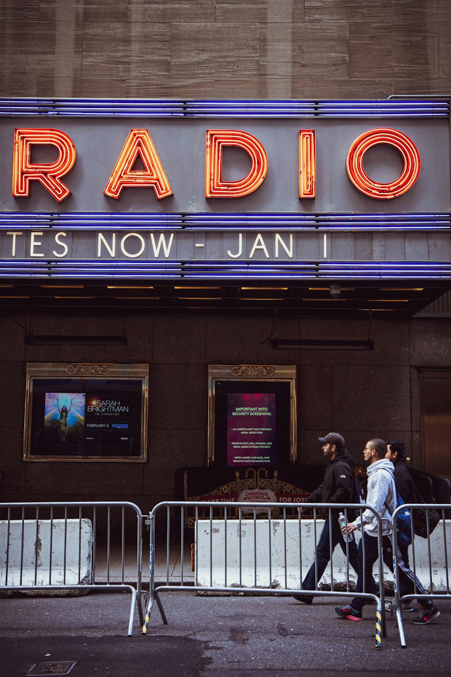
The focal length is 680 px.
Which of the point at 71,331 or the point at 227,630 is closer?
the point at 227,630

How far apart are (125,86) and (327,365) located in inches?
268

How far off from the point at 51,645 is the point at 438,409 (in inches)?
359

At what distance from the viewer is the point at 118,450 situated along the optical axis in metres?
13.0

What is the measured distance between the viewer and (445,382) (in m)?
13.4

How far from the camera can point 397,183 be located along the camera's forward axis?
1026 cm

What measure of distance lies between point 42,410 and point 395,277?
23.3 ft

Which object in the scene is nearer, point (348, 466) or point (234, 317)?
point (348, 466)

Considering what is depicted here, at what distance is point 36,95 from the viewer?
1331cm

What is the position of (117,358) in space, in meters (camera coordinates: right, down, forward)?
(-2.10, 0.38, 13.21)

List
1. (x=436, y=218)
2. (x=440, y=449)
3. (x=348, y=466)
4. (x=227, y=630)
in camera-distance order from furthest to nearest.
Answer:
1. (x=440, y=449)
2. (x=436, y=218)
3. (x=348, y=466)
4. (x=227, y=630)

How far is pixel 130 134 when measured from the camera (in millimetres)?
10354

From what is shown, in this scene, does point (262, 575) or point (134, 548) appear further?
point (134, 548)

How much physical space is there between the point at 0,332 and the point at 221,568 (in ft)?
22.9

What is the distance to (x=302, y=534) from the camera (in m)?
8.93

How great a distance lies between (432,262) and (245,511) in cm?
502

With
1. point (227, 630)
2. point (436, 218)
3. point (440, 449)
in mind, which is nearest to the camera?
point (227, 630)

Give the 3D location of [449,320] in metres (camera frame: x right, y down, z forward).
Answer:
(4.36, -0.35, 13.27)

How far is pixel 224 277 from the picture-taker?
10.2 metres

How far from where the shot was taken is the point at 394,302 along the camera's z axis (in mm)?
11910

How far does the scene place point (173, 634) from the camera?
263 inches

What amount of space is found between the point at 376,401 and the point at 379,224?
4.17m

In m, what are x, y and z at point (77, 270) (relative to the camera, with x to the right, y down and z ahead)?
(-2.20, -1.02, 10.15)
